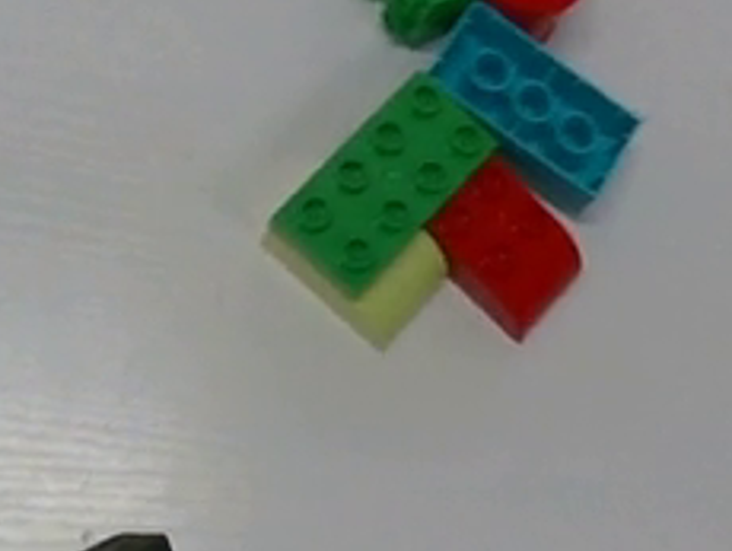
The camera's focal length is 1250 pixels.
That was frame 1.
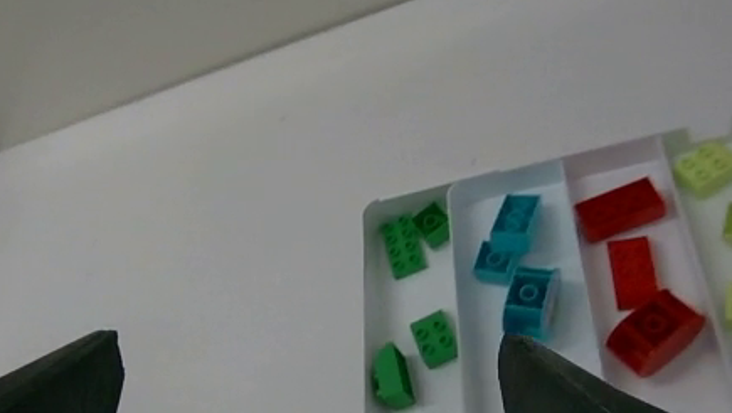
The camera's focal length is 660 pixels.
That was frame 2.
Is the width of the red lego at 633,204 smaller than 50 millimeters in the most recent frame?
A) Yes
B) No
A
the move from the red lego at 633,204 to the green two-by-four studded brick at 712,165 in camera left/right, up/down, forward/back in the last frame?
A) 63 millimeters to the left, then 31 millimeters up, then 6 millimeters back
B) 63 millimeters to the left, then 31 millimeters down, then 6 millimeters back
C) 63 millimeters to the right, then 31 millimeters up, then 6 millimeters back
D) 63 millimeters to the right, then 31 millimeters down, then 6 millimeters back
C
